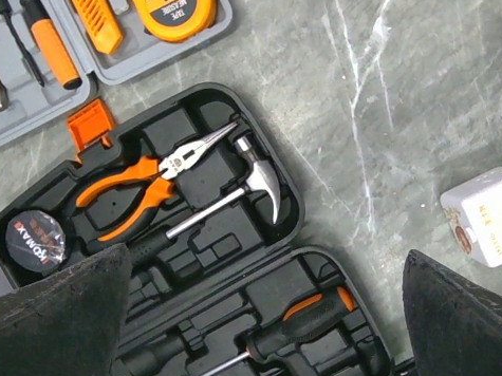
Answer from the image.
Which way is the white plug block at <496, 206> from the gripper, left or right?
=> Aligning the TCP with the white plug block at <496, 206> requires a shift to the right.
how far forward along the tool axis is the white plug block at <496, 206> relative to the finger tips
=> Along where the gripper points, the separation between its tips and the white plug block at <496, 206> is 122 millimetres.
